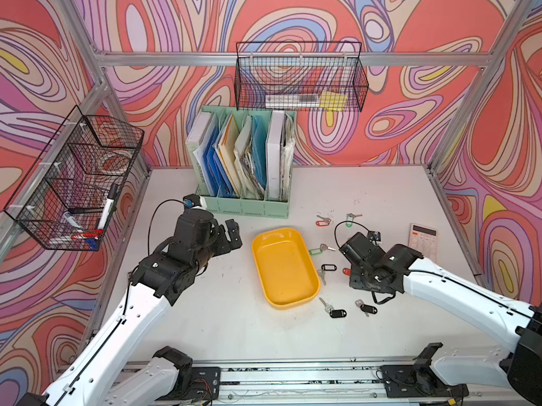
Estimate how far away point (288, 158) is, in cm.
95.2
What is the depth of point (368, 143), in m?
1.185
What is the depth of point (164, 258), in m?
0.524
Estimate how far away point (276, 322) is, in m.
0.844
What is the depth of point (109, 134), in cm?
98.8
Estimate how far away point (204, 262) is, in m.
0.601
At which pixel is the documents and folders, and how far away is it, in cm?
(236, 156), 94.7 cm
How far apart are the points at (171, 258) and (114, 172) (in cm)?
41.7
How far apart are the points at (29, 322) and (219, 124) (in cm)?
71.2
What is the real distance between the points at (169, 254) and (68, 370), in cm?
21.2
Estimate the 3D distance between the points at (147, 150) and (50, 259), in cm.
56.1
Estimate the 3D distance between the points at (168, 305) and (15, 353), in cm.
43.5
